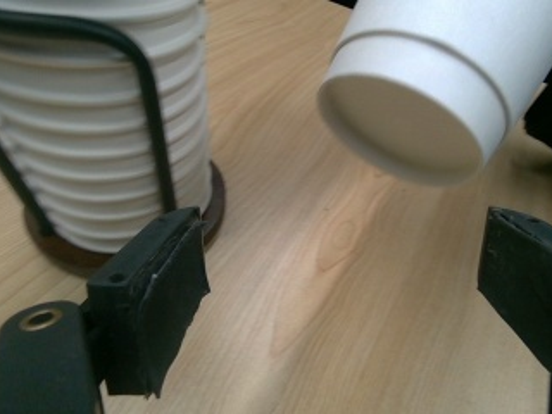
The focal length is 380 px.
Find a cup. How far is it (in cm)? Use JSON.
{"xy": [442, 62], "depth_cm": 9.7}
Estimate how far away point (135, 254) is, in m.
0.077
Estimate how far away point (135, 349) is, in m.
0.069
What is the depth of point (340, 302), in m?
0.205
